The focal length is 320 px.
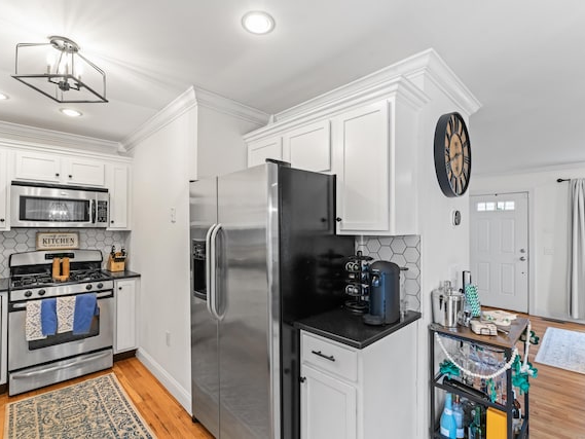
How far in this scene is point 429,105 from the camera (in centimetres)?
214

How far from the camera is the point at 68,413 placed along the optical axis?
243 centimetres

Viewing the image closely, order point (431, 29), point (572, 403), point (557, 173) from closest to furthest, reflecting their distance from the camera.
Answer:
point (431, 29) < point (572, 403) < point (557, 173)

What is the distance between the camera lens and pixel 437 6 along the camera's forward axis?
158cm

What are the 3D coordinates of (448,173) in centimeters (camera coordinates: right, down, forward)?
(110, -33, 225)

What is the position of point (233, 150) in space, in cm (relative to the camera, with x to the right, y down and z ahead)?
(-53, -62, 280)

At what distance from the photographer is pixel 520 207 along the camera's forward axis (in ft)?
19.1

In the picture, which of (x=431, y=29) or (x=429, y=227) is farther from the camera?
(x=429, y=227)

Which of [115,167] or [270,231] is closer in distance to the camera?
[270,231]

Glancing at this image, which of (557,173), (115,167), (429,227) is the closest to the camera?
(429,227)

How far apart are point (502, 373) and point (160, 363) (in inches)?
109

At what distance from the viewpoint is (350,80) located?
2.34m

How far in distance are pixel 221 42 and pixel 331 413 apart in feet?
7.18

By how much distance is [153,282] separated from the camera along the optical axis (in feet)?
10.4

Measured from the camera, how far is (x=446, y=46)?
1923mm

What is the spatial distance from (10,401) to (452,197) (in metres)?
3.99

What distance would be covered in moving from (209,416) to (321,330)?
1188mm

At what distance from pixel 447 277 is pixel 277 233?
1414mm

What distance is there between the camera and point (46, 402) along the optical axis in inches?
102

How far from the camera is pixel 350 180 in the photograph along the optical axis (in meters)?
2.03

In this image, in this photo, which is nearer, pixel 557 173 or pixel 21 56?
pixel 21 56

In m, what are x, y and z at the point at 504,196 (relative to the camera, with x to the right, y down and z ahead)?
(3.93, -0.42, 6.00)

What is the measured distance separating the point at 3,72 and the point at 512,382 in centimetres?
387
